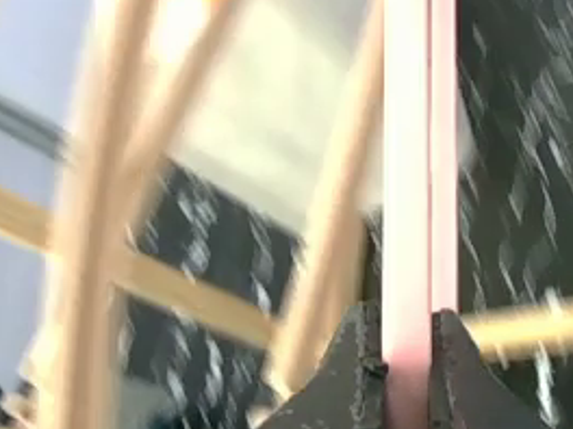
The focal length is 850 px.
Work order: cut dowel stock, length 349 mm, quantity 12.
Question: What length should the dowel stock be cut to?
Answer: The dowel stock should be cut to 349 mm.

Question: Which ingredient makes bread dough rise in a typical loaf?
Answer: Yeast

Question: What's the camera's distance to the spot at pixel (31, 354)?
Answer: Roughly 111.4 cm.

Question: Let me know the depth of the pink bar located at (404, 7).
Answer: Roughly 12.7 cm.

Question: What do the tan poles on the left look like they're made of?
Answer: Probably wood

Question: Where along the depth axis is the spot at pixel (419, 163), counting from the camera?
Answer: Roughly 11.9 cm.

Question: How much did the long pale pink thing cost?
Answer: Can't tell from the photo

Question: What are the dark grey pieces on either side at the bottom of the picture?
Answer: They look like the jaws of the gripper.

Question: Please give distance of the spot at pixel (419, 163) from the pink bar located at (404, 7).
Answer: Roughly 2.6 cm.

